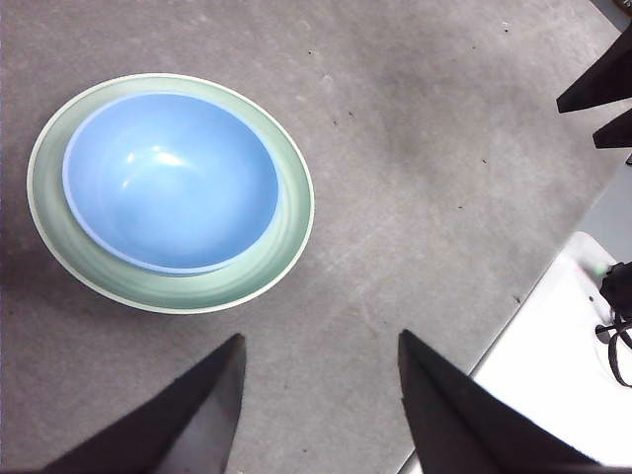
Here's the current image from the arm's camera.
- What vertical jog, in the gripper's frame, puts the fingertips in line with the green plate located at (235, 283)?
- The TCP, moving up or down in the gripper's frame to center on the green plate located at (235, 283), needs to go 0.072m down.
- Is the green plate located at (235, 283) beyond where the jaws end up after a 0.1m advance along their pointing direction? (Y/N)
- Y
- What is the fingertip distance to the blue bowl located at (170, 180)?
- 0.263m from the fingertips.
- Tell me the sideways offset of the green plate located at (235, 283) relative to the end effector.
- For the green plate located at (235, 283): 0.064m to the left.
